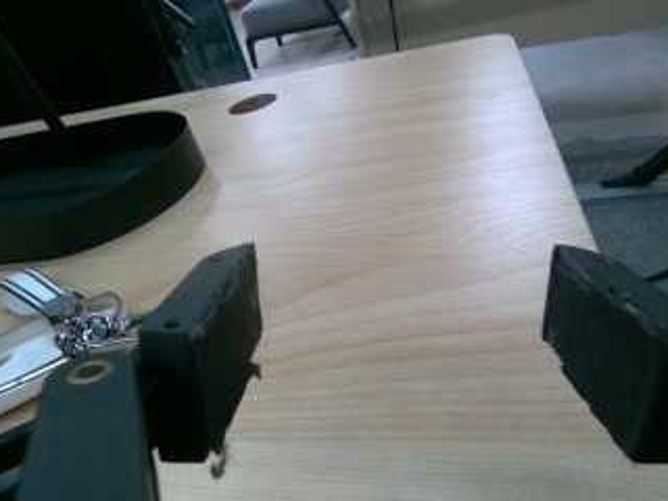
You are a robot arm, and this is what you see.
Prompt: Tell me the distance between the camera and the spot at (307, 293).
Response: Roughly 7.9 inches.

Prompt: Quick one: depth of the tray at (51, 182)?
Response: Its depth is about 15.7 inches.

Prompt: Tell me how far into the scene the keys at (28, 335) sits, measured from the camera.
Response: About 8.4 inches from the camera.

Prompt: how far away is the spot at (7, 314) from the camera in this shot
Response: 10.0 inches from the camera.

